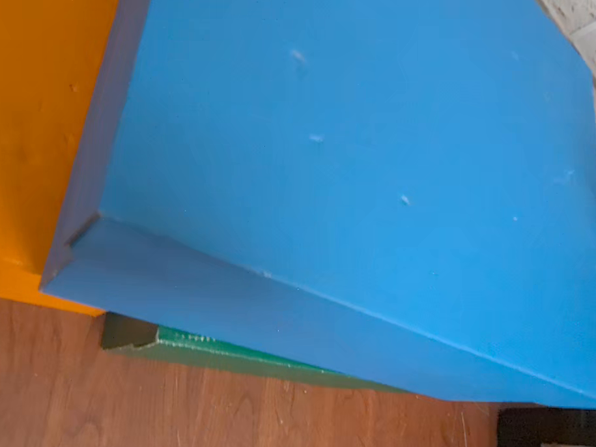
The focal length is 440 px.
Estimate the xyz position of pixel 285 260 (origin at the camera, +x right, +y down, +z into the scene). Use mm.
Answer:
(-5, 12, 143)

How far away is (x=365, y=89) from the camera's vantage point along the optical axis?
0.620 feet

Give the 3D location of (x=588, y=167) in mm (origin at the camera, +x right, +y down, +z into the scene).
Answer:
(203, -34, 332)

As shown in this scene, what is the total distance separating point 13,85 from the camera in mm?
215

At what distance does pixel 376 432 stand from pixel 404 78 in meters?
0.39

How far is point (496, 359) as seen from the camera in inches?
8.11

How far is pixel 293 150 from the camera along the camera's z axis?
156 mm

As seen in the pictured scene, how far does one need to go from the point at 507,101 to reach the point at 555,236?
7.9cm

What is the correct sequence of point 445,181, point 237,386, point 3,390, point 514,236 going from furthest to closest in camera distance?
point 237,386 > point 3,390 > point 514,236 > point 445,181

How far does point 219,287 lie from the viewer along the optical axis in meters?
0.15

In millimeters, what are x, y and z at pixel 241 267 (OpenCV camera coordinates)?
(-18, 13, 133)

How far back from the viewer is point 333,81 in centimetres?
17.8

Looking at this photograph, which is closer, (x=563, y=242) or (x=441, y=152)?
(x=441, y=152)

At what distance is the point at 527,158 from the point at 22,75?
27.8 centimetres

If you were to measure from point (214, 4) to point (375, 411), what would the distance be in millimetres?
439

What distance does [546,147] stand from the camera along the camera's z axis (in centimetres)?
29.2

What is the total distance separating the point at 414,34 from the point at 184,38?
12.5cm

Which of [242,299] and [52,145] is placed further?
[52,145]

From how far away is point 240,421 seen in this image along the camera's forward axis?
0.37 metres

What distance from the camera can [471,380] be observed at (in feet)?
0.82

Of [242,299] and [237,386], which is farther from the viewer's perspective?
[237,386]

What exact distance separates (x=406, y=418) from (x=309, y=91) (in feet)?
1.47

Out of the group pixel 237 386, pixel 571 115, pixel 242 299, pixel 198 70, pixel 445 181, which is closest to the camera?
pixel 198 70
